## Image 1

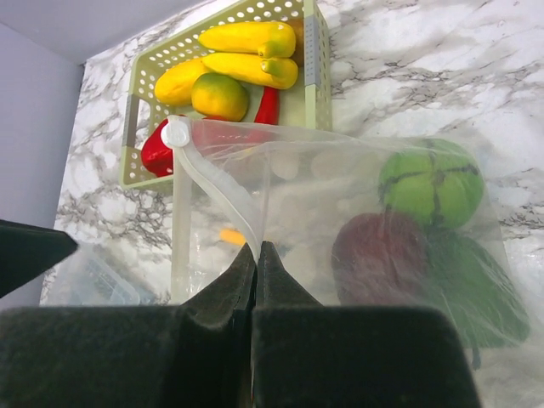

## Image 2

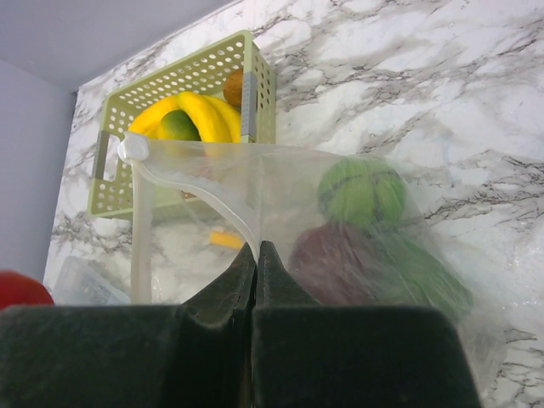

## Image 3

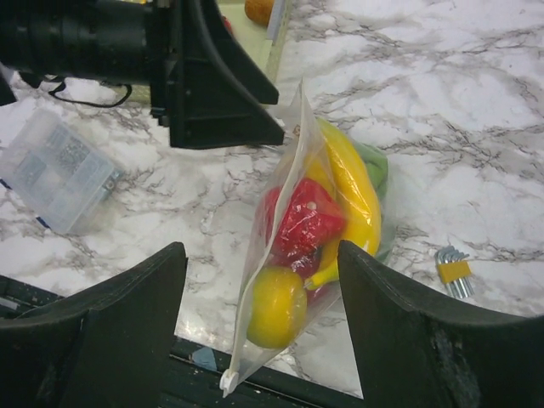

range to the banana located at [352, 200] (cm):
31.4
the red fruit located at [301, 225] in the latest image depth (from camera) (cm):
30.5
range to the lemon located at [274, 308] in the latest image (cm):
28.7
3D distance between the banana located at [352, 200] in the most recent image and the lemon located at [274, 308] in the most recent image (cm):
12.2
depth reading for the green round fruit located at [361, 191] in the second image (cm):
34.9
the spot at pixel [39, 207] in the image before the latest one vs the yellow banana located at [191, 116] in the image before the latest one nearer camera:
yellow banana located at [191, 116] in the image before the latest one
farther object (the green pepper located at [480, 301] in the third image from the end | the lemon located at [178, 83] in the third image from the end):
lemon
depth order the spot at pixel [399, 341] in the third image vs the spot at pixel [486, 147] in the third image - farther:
spot at pixel [486, 147] in the third image
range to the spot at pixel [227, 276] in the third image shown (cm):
46.3
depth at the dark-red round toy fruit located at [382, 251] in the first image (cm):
33.1
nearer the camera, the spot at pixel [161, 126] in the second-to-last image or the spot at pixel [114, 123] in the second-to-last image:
spot at pixel [161, 126] in the second-to-last image
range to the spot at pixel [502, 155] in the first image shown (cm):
30.0
